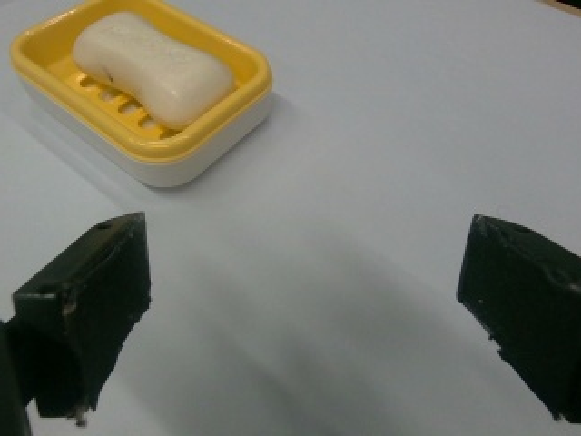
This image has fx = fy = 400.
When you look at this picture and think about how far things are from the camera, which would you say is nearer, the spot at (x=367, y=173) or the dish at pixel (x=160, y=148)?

The dish at pixel (x=160, y=148).

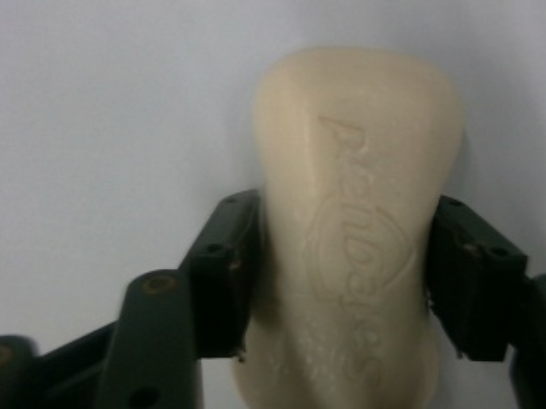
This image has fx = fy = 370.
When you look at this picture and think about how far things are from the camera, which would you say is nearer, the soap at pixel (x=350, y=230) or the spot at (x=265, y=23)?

The soap at pixel (x=350, y=230).

